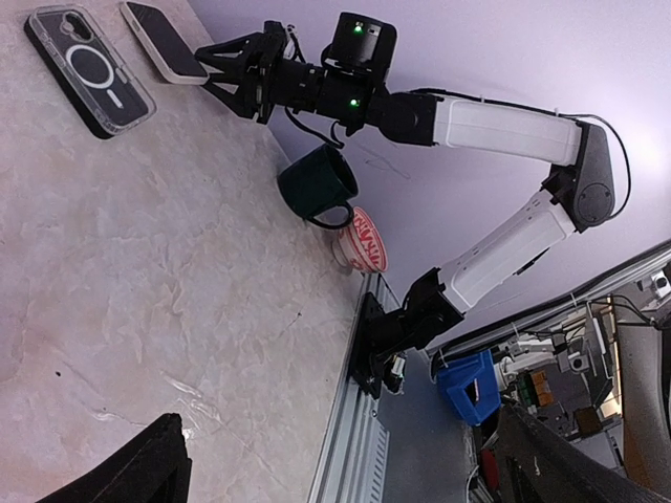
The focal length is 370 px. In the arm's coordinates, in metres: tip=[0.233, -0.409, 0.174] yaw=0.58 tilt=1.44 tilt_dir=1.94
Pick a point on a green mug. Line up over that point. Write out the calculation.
Green mug: at (318, 183)
Spot straight below the gripper: (95, 469)
Offset right in the picture ≈ 0.115 m
Offset up in the picture ≈ 0.403 m
Picture right, in the arm's axes = (cos(yaw), sin(yaw)) = (cos(0.58), sin(0.58)) = (0.836, 0.548)
Picture up, in the arm's axes = (-sin(yaw), cos(yaw)) = (-0.548, 0.836)
Move = offset right * picture right + offset up * picture up = 0.115 * (0.836, 0.548) + 0.403 * (-0.548, 0.836) = (-0.125, 0.400) m
Goal = tip + move = (0.233, -0.409) + (-0.125, 0.400) = (0.108, -0.009) m
Distance to move = sqrt((-0.125)^2 + 0.400^2) = 0.419 m
Lined up to begin with (within 0.02 m)? 0.419 >= 0.02, so no
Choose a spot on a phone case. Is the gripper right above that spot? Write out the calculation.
Phone case: at (94, 78)
Spot straight below the gripper: (95, 469)
Offset right in the picture ≈ -0.163 m
Offset up in the picture ≈ 0.255 m
Picture right, in the arm's axes = (cos(yaw), sin(yaw)) = (cos(0.58), sin(0.58)) = (0.836, 0.548)
Picture up, in the arm's axes = (-sin(yaw), cos(yaw)) = (-0.548, 0.836)
Move = offset right * picture right + offset up * picture up = -0.163 * (0.836, 0.548) + 0.255 * (-0.548, 0.836) = (-0.276, 0.124) m
Goal = tip + move = (0.233, -0.409) + (-0.276, 0.124) = (-0.043, -0.285) m
Distance to move = sqrt((-0.276)^2 + 0.124^2) = 0.303 m
Lined up (within 0.02 m)? 0.303 >= 0.02, so no
